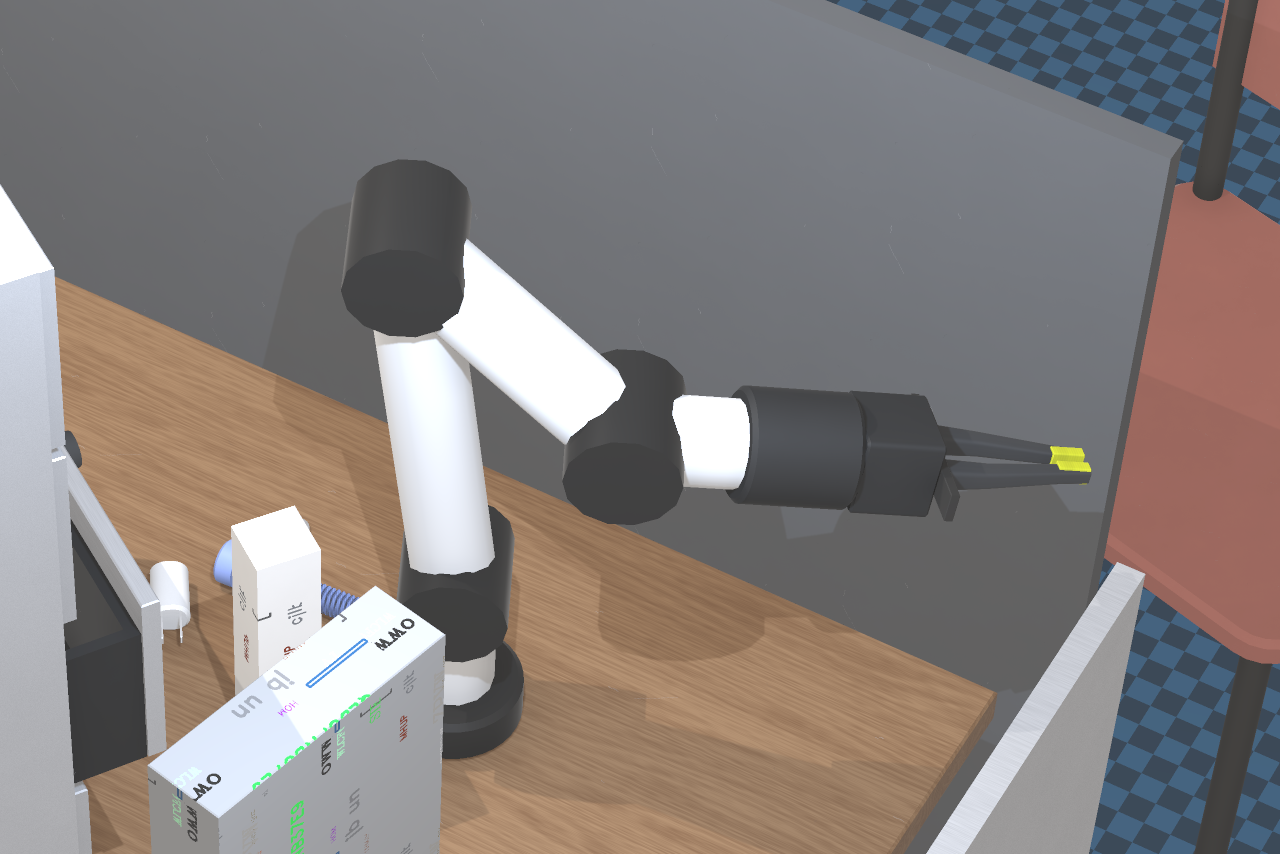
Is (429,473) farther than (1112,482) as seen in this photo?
No

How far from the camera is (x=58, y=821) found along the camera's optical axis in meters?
2.605

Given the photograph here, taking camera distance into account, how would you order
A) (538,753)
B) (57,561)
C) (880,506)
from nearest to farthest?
1. (57,561)
2. (880,506)
3. (538,753)

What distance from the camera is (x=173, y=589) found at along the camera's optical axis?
2887 millimetres

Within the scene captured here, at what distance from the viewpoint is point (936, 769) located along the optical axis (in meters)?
2.844

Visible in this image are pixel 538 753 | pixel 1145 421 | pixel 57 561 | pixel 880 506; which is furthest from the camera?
pixel 1145 421

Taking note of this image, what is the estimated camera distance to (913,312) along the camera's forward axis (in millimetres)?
2898

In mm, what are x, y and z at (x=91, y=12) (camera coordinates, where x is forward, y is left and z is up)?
(3129, 399, 302)

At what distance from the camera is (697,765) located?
2836 millimetres

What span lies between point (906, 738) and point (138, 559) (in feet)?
1.767

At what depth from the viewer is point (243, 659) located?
9.084ft

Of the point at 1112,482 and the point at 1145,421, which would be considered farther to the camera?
the point at 1145,421

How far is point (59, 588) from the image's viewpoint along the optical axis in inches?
96.87

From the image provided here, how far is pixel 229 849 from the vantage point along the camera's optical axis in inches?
97.12

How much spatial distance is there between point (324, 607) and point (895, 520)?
423 millimetres

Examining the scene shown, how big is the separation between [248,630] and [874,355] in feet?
1.618

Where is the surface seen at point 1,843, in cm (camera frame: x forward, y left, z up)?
(259.1, 38.5, -25.1)

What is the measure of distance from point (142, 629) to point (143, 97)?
72.6cm

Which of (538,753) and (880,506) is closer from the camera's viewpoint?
(880,506)

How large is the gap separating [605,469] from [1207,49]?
7.829ft

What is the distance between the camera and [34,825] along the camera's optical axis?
2.596 m

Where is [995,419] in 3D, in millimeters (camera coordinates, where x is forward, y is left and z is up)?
(2924, -242, 5)

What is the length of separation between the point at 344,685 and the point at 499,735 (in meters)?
0.332
